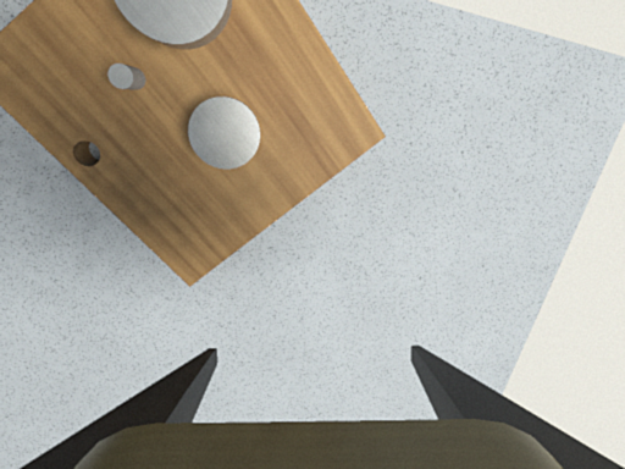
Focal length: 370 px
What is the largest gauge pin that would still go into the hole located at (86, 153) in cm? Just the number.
1.4
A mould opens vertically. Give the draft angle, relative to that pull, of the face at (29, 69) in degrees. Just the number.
90
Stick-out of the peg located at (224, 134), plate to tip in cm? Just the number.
1.4
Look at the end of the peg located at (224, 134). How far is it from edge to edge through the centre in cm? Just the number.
3.7
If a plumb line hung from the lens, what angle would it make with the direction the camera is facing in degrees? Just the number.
21
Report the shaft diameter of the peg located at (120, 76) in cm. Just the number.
1.1
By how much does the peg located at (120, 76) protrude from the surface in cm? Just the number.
2.1
